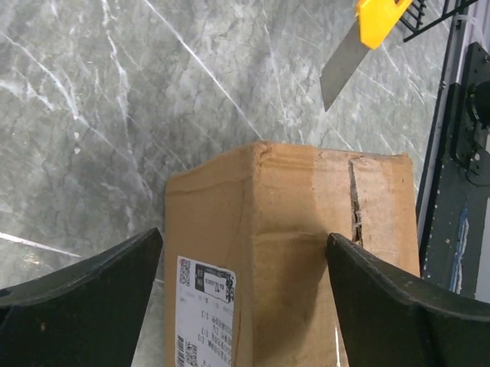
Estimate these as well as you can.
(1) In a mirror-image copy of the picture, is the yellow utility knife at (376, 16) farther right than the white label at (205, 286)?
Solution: no
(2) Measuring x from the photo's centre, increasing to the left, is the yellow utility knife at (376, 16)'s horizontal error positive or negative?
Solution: negative
